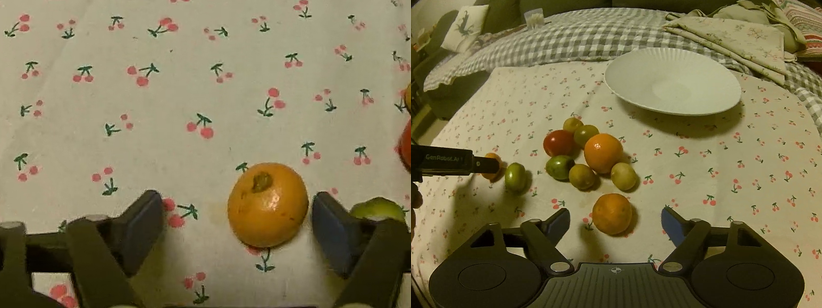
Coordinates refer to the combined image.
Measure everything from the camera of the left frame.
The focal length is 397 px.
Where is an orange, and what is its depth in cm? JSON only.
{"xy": [268, 204], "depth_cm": 15.2}
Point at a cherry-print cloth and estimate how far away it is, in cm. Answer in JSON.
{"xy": [116, 46], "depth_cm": 21.1}
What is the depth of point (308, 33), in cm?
24.3
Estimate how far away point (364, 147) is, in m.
0.205
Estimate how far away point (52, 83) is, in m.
0.190
